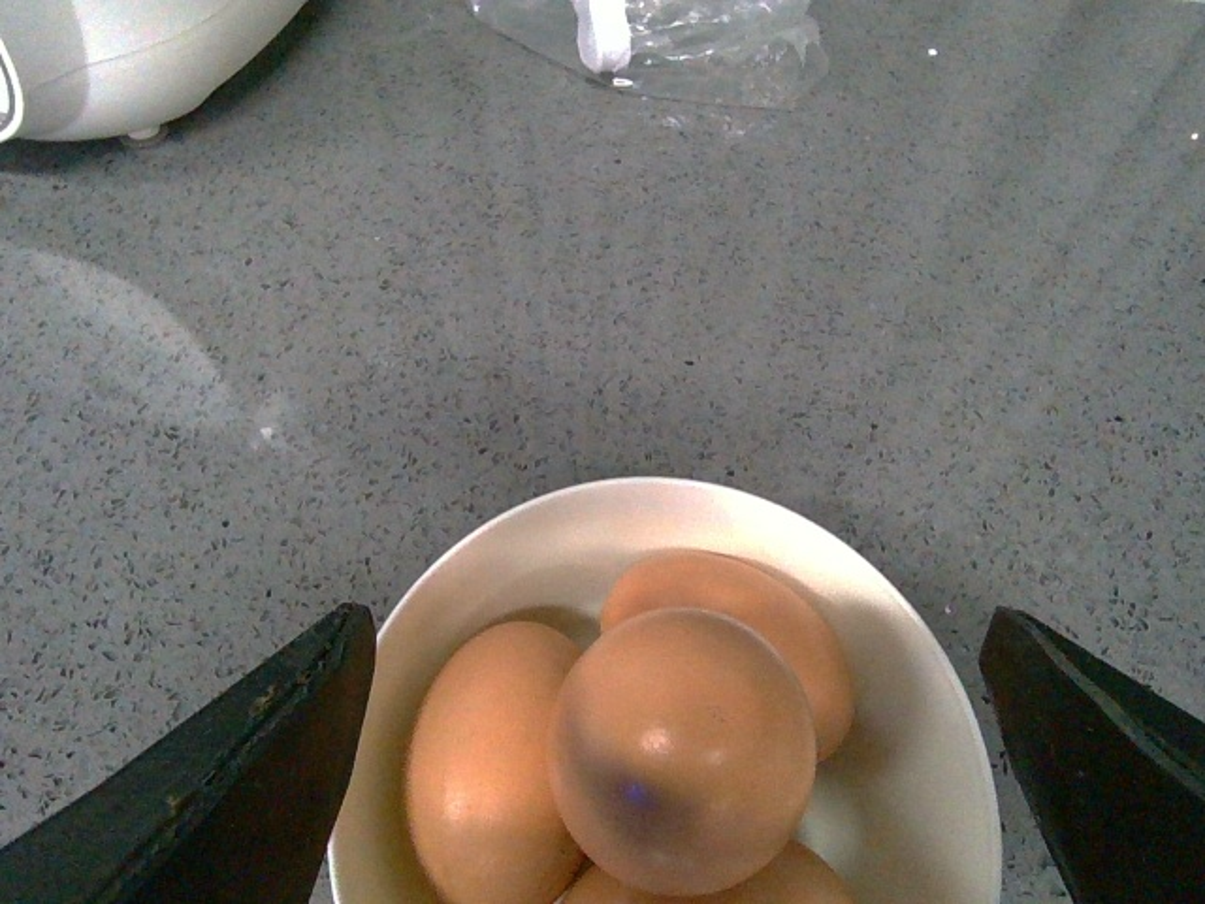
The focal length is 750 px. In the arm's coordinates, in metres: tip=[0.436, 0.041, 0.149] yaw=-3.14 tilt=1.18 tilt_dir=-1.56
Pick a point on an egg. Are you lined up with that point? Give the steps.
Egg: pixel (684, 735)
Going straight down, the gripper lands at: (659, 653)
Error right in the picture ≈ 0.003 m
Error up in the picture ≈ -0.011 m
Picture right, in the arm's axes = (cos(yaw), sin(yaw)) = (cos(-3.14), sin(-3.14)) = (-1.000, -0.002)
Picture up, in the arm's axes = (-sin(yaw), cos(yaw)) = (0.002, -1.000)
Move = error right * picture right + error up * picture up = 0.003 * (-1.000, -0.002) + (-0.011) * (0.002, -1.000) = (-0.003, 0.011) m
Goal = tip + move = (0.436, 0.041) + (-0.003, 0.011) = (0.433, 0.052) m
Distance to move = sqrt((-0.003)^2 + 0.011^2) = 0.011 m
Lined up (within 0.02 m)? 0.011 < 0.02, so yes
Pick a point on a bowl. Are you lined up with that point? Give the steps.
Bowl: pixel (900, 818)
Going straight down, the gripper lands at: (659, 653)
Error right in the picture ≈ 0.051 m
Error up in the picture ≈ -0.009 m
Picture right, in the arm's axes = (cos(yaw), sin(yaw)) = (cos(-3.14), sin(-3.14)) = (-1.000, -0.002)
Picture up, in the arm's axes = (-sin(yaw), cos(yaw)) = (0.002, -1.000)
Move = error right * picture right + error up * picture up = 0.051 * (-1.000, -0.002) + (-0.009) * (0.002, -1.000) = (-0.051, 0.009) m
Goal = tip + move = (0.436, 0.041) + (-0.051, 0.009) = (0.385, 0.050) m
Distance to move = sqrt((-0.051)^2 + 0.009^2) = 0.052 m
Lined up (within 0.02 m)? 0.052 >= 0.02, so no
